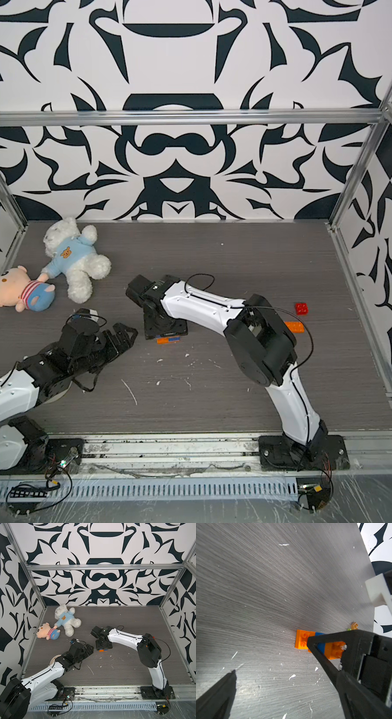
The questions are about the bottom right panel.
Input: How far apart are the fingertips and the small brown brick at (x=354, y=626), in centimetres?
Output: 38.9 centimetres
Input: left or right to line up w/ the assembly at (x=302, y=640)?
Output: Right
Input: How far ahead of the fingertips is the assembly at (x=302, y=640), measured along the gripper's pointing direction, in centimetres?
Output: 10.0 centimetres
